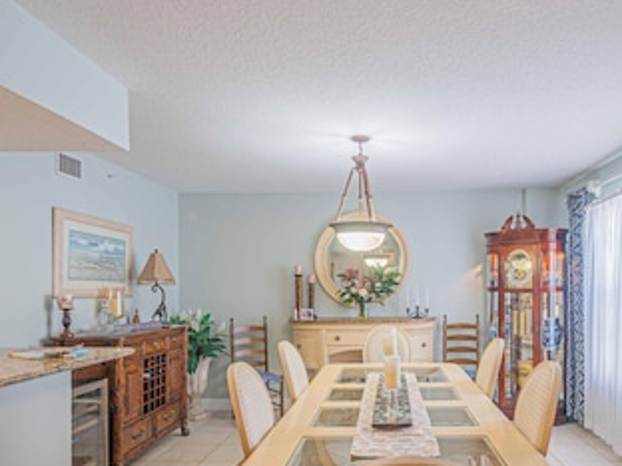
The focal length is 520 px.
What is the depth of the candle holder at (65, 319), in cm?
352.1
